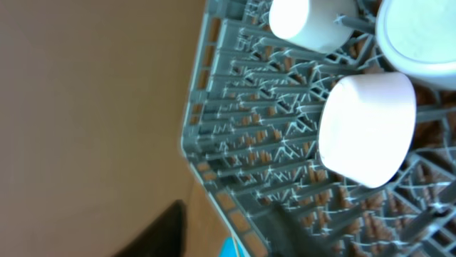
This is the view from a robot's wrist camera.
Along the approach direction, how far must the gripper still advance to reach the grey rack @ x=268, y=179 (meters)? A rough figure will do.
0.30 m.
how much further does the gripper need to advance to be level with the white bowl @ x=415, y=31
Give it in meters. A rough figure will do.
0.13 m.
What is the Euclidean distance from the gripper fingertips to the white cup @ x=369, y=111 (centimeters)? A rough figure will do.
19 cm.
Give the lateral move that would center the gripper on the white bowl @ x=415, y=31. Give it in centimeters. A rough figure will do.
Right: 15 cm.
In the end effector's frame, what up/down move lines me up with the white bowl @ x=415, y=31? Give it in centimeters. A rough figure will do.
Up: 7 cm.
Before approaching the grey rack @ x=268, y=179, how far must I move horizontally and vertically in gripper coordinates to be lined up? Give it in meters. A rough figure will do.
Right: 0.08 m, down: 0.21 m.
